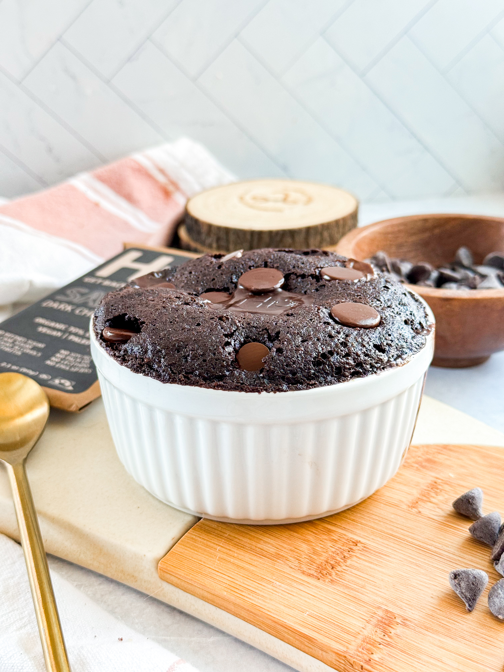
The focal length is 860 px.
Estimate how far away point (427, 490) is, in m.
0.276
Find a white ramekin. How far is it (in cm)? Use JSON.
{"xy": [263, 441], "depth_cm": 23.8}
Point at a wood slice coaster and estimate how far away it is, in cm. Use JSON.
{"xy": [270, 216], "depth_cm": 45.1}
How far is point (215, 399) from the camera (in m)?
0.233
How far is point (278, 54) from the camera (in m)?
0.569
